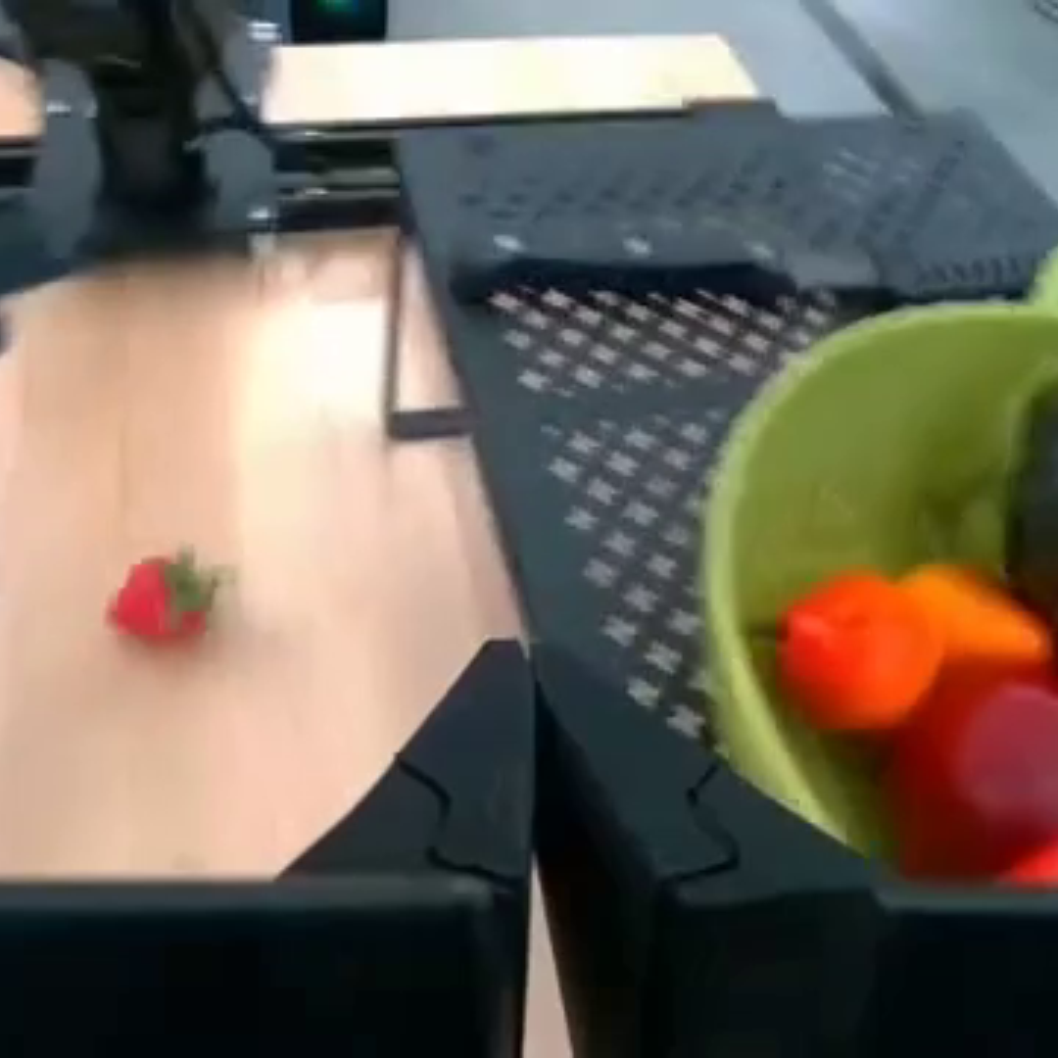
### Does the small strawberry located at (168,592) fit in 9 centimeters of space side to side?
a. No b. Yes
b

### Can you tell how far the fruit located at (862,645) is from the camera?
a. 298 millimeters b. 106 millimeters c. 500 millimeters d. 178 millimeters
d

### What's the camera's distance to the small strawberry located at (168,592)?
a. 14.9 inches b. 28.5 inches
a

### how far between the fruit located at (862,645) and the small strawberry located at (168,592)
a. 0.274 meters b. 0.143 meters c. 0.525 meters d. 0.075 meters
a

